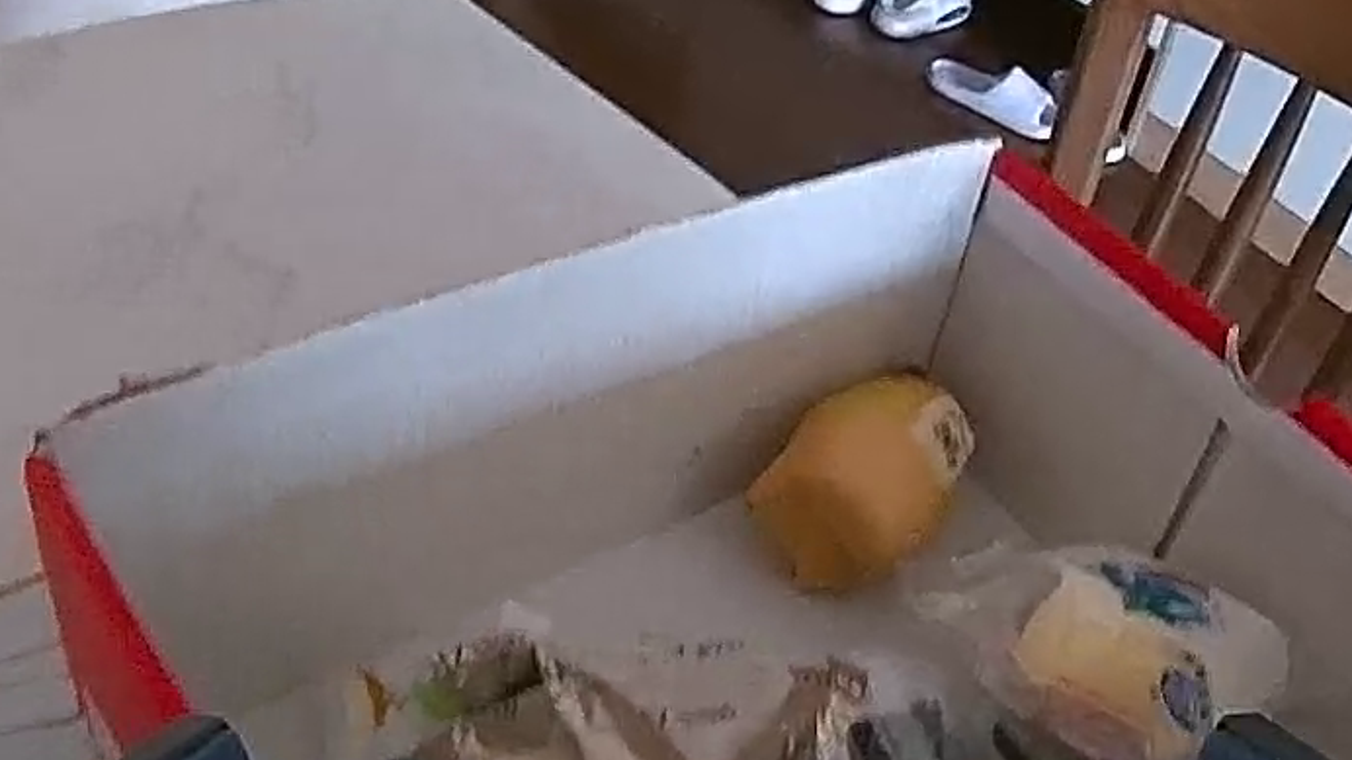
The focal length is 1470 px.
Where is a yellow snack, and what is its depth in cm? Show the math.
Pixel: (854, 493)
Edge pixels: (772, 539), (964, 418)
Span in pixels = √((964 - 772)² + (539 - 418)²) = 227 px
Physical span ≈ 6.4 cm
Depth = focal length × physical span / span in pixels = 1470 × 6.4 / 227 = 41.4 cm
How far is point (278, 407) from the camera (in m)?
0.301
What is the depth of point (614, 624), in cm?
39.5
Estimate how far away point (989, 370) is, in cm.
44.6
